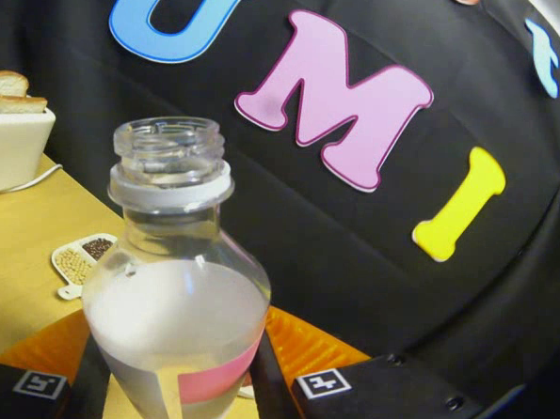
Query: Is the orange ribbed coaster @ (309, 345) nearer the camera than pixel (426, 81), or is it the reverse?
Result: the orange ribbed coaster @ (309, 345)
Query: Is pixel (97, 362) nearer the camera than pixel (380, 350), or is it the reverse?
Result: pixel (97, 362)
Query: Is pixel (445, 178) nearer the camera than pixel (192, 143), or is it the reverse?
Result: pixel (192, 143)
Query: Is pixel (132, 85) nearer the camera than pixel (208, 262), or is it the reverse?
Result: pixel (208, 262)
